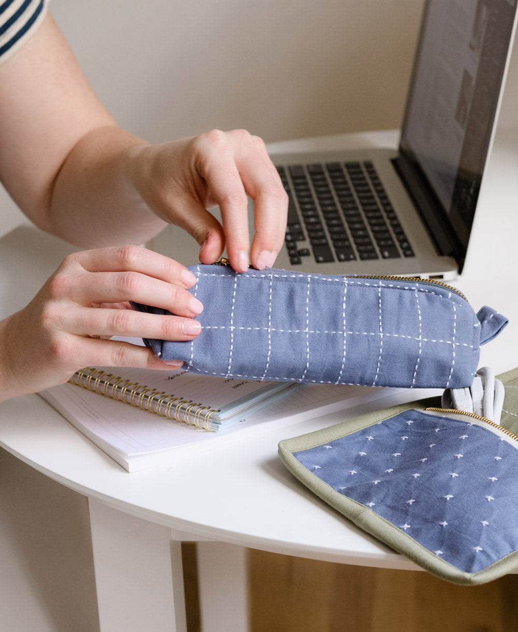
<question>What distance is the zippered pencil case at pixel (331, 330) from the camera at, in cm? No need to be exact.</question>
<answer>Looks like 54 centimeters.</answer>
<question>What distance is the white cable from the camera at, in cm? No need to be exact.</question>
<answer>Looks like 55 centimeters.</answer>
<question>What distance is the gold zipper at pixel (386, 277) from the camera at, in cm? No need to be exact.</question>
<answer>Looks like 57 centimeters.</answer>
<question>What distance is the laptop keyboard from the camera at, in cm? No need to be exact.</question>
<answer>Looks like 79 centimeters.</answer>
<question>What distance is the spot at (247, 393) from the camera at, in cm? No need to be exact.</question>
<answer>Looks like 57 centimeters.</answer>
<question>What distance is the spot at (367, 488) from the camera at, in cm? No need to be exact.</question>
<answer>Looks like 50 centimeters.</answer>
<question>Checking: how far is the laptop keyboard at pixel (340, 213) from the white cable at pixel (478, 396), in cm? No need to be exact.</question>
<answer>roughly 28 centimeters</answer>
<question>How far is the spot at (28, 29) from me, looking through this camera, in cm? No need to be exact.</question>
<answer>The depth is 74 centimeters.</answer>
